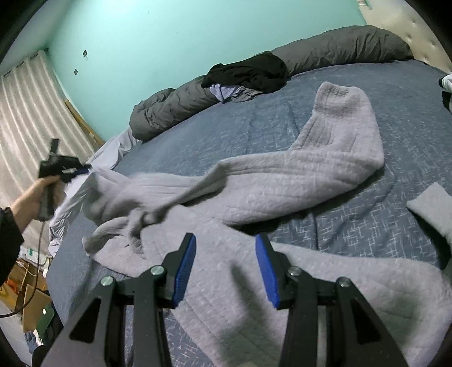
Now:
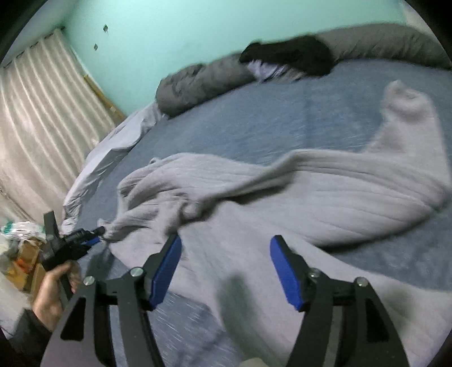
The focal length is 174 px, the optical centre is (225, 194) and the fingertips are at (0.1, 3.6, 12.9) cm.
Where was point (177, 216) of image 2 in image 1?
[140, 222]
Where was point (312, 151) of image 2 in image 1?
[234, 158]
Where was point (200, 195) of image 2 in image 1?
[154, 206]
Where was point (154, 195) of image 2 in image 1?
[122, 209]
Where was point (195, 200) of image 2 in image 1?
[151, 210]
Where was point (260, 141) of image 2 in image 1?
[209, 155]
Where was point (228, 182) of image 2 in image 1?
[174, 194]
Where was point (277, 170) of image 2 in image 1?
[210, 179]
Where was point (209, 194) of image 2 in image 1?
[160, 205]
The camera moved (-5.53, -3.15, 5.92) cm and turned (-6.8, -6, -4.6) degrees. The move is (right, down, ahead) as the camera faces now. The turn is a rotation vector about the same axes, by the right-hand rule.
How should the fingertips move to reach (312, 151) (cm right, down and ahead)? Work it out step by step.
Match in image 1: (234, 158)
Lens distortion: too large to triangulate
Depth ≈ 18.5 cm
Right of the camera ≈ 10.5 cm
Down from the camera ≈ -5.1 cm
From the fingertips = (right, down, depth) - fingertips = (10.5, -5.1, 18.5) - (0.1, 3.6, 12.9) = (10.4, -8.7, 5.6) cm
Between the fingers? no
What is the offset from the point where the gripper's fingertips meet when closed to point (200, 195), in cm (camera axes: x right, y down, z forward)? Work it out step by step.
Match in image 1: (154, 206)
Lens distortion: too large to triangulate
Depth ≈ 21.4 cm
Right of the camera = (x - centre x) * depth / focal length = (200 - 225) * 21.4 / 174 = -3.1 cm
Down from the camera = (y - centre y) * depth / focal length = (195 - 194) * 21.4 / 174 = 0.1 cm
From the fingertips = (right, down, depth) - fingertips = (-3.1, 0.1, 21.4) - (0.1, 3.6, 12.9) = (-3.2, -3.5, 8.5) cm
Between the fingers? no
